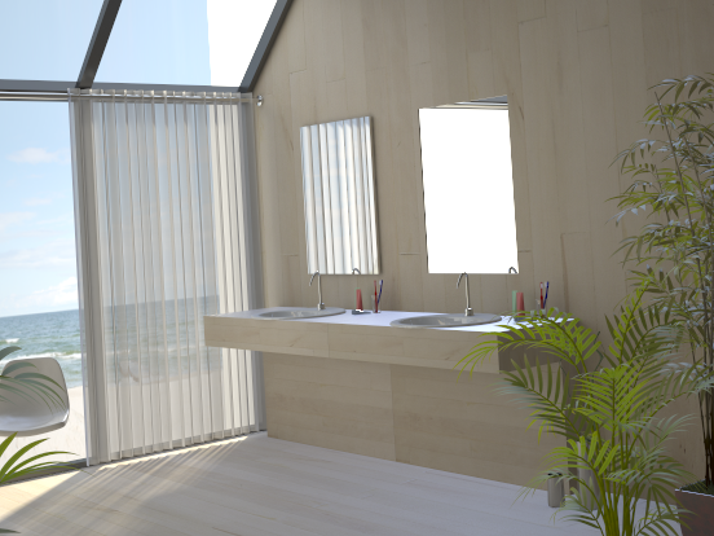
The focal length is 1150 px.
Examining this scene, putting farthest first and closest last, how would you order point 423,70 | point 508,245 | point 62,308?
point 62,308
point 423,70
point 508,245

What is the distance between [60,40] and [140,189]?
10.6 meters

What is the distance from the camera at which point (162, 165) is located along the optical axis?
6.73 meters

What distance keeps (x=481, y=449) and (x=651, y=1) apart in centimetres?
228

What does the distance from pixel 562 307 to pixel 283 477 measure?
172 centimetres

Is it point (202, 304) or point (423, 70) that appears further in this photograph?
point (202, 304)

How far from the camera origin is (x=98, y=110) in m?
6.46

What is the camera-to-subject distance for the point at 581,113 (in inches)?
202

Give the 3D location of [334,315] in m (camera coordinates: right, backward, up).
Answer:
(-0.12, -6.24, -0.25)

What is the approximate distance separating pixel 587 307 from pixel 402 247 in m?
1.30

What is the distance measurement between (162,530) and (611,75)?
9.15ft

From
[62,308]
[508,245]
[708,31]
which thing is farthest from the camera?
[62,308]

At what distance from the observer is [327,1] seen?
6519 millimetres

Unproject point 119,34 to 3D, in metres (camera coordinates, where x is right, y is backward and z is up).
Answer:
(-3.46, -16.70, 3.41)

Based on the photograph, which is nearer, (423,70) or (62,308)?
(423,70)

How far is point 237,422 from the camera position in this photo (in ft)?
23.1

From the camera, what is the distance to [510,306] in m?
5.57

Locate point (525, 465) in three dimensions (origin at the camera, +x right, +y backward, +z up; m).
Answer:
(0.79, -5.39, -0.91)

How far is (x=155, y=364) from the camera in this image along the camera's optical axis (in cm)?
668

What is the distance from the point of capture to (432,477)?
5.74 m

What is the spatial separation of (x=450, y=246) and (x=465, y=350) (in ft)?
3.05

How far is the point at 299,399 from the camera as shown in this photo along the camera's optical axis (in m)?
6.79

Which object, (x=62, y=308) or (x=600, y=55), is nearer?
(x=600, y=55)
